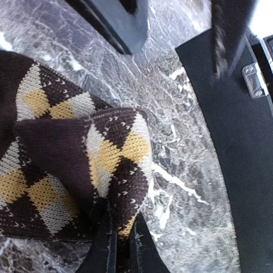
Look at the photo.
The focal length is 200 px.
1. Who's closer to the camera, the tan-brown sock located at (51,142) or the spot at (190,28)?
tan-brown sock located at (51,142)
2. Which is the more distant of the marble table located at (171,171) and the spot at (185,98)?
spot at (185,98)
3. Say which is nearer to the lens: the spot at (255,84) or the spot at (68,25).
spot at (68,25)
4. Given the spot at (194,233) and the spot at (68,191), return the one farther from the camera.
spot at (194,233)
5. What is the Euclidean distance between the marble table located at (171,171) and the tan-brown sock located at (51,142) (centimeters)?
10
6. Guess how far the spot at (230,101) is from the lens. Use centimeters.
18
